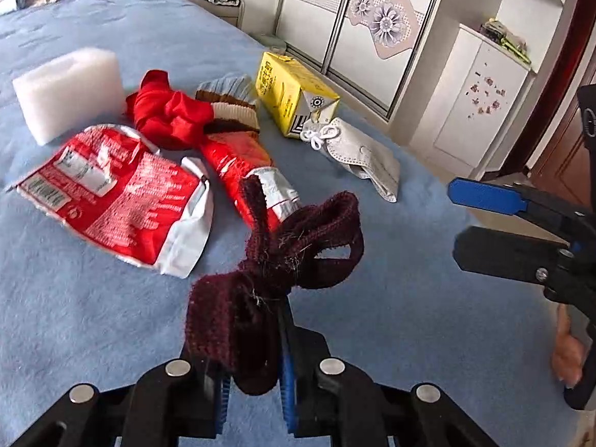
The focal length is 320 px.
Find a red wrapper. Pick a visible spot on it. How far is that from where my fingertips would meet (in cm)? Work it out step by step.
Where the fingertips would meet: at (253, 313), depth ~ 13.1 cm
Red wrapper: at (237, 155), depth ~ 19.3 cm
Ahead = object depth - fingertip depth = 19.3 - 13.1 = 6.2 cm
Right of the fingertips ~ -1.1 cm
Down from the fingertips ~ -8.2 cm
Distance = sqrt(ahead**2 + right**2 + down**2) = sqrt(6.2**2 + (-1.1)**2 + (-8.2)**2) = 10.3 cm
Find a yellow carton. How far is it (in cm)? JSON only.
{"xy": [293, 94], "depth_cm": 24.0}
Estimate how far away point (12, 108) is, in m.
0.248
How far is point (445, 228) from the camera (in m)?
0.225
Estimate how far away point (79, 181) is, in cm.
17.8
